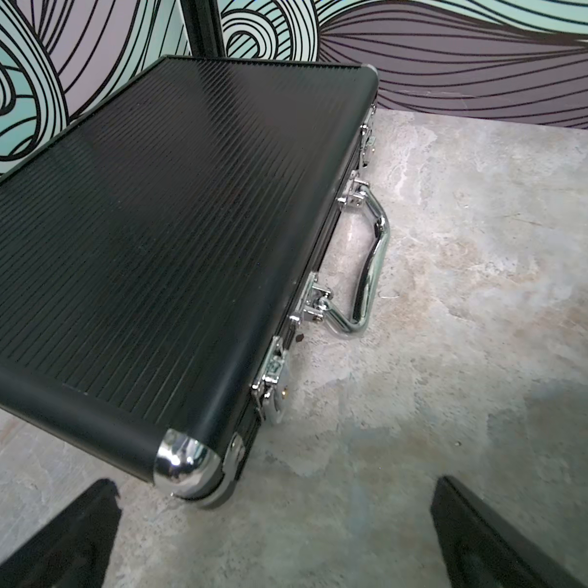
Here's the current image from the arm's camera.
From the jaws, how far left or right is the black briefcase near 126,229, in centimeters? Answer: From here, 7.6 centimetres left.
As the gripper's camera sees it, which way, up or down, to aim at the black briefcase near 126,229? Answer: Head up to aim at the black briefcase near 126,229.
